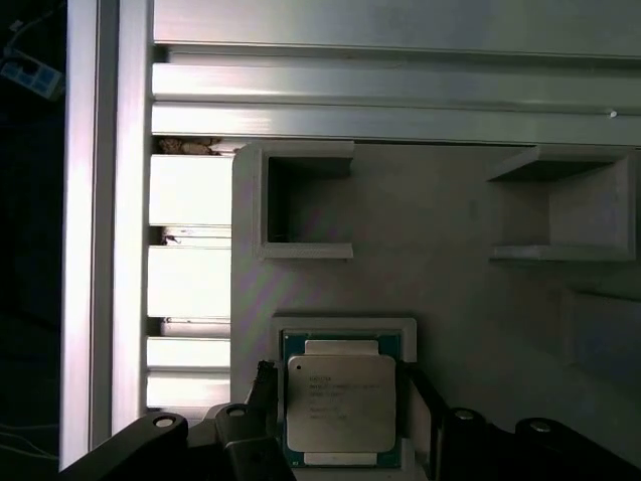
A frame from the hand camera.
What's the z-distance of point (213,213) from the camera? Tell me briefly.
About 17.3 cm from the camera.

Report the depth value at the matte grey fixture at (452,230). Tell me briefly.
I'd estimate 16.7 cm.

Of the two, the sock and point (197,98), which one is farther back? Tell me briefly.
I can't find the sock in this picture.

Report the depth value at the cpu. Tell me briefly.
Maybe 15.1 cm.

